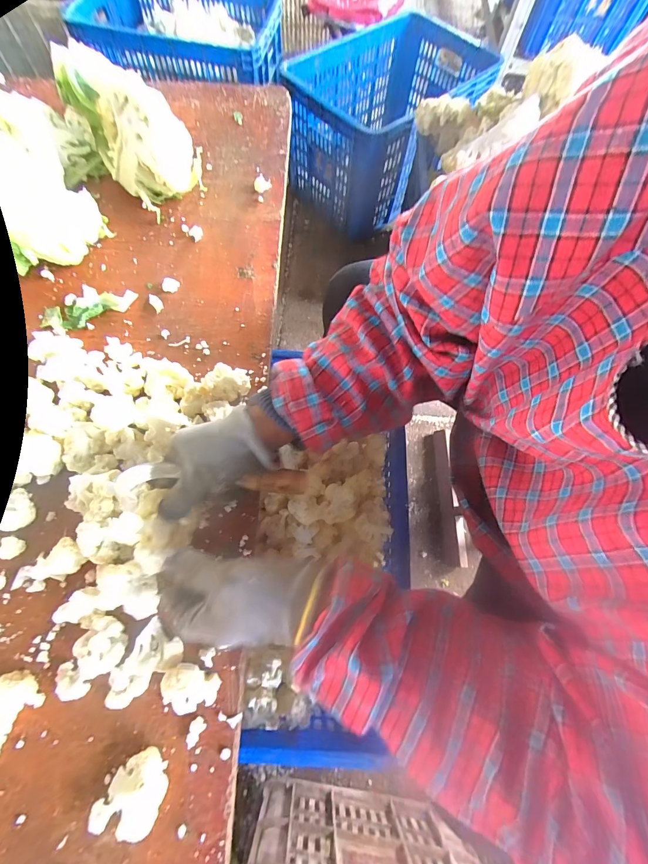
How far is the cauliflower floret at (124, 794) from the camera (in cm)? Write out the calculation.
Edges: (153, 746), (117, 841)
Actual span ≈ 8.7 cm
Span in the image = √((153 − 117)² + (841 − 746)²) = 102 px
Focal length ≈ 340 px
Depth = focal length × actual span ÷ span in the image = 340 × 8.7 ÷ 102 = 29.0 cm
